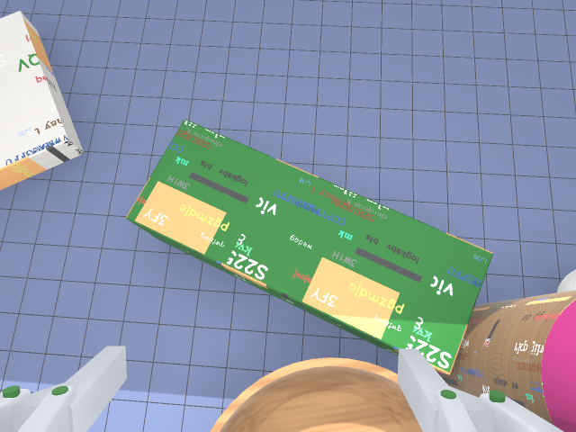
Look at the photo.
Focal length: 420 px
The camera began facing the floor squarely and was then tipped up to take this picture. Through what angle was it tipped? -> 15°
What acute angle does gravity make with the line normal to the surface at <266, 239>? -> 0°
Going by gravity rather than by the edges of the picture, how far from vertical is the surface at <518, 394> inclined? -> 0°
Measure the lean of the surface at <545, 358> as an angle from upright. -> 1°
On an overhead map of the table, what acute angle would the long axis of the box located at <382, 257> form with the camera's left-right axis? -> 26°
